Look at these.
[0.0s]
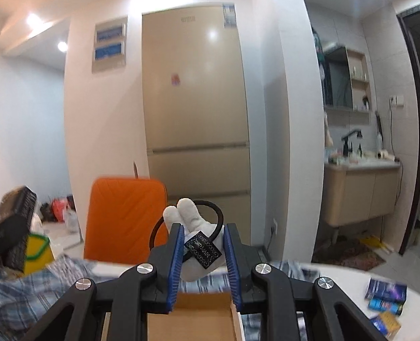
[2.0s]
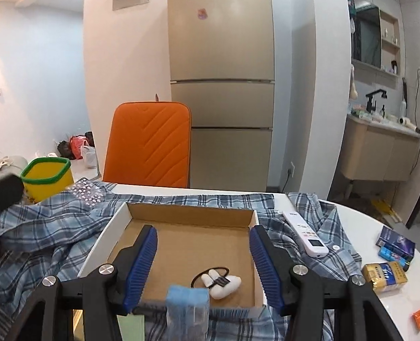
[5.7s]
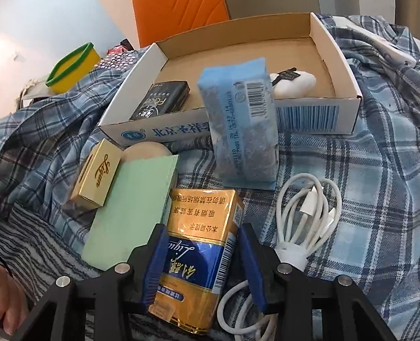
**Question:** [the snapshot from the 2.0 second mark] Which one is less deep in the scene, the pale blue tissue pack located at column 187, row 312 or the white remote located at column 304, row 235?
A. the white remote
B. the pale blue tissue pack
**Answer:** B.

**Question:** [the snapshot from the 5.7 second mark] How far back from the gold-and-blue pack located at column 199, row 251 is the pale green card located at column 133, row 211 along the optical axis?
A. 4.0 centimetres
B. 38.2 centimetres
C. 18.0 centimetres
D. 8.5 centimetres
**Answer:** A.

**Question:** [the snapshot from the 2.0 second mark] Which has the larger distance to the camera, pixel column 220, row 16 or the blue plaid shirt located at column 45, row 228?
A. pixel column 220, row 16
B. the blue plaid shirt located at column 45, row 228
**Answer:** A.

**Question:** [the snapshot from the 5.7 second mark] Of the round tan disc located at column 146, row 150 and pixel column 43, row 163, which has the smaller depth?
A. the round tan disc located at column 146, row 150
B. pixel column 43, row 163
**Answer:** A.

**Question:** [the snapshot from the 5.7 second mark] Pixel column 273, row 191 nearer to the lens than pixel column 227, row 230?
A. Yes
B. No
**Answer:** B.

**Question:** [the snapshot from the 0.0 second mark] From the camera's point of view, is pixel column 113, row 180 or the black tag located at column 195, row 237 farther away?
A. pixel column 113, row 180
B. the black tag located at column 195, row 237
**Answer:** A.

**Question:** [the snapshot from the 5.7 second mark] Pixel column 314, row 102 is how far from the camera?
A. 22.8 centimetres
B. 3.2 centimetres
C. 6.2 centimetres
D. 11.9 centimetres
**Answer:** D.

